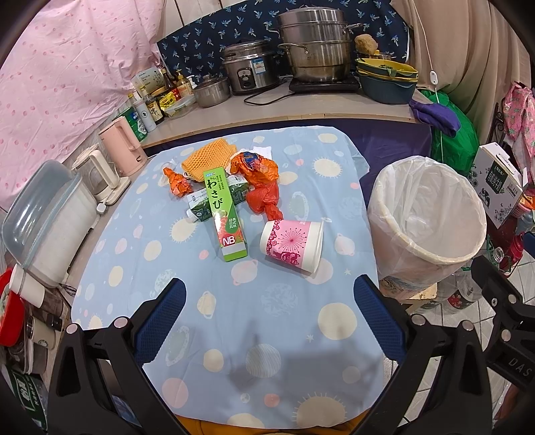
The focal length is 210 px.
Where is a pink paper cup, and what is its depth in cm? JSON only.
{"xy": [292, 243], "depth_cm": 27.8}
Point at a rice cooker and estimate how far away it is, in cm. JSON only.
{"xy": [249, 67], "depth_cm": 72.7}
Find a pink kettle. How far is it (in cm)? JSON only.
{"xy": [122, 147], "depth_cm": 64.7}
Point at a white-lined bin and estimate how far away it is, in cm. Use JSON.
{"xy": [427, 218], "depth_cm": 41.8}
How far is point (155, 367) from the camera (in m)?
0.221
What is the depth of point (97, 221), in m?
0.565
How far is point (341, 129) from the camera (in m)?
0.660
